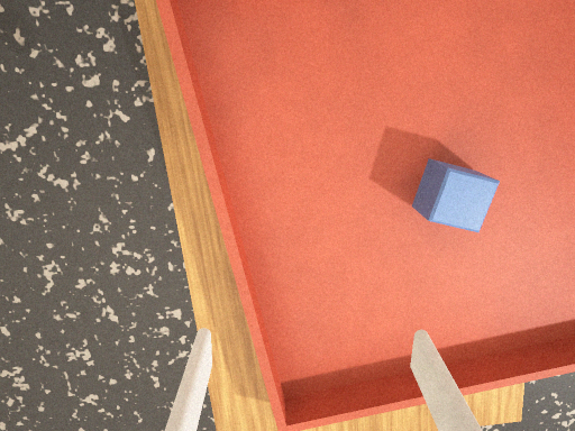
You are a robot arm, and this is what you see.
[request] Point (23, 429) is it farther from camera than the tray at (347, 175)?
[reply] Yes.
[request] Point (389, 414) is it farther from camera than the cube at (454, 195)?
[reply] Yes.
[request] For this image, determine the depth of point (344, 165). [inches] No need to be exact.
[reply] 9in.
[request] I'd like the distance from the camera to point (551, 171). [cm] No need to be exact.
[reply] 24cm.
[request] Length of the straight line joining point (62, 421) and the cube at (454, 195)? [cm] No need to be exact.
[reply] 28cm.
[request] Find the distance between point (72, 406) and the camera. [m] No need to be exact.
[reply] 0.27m.
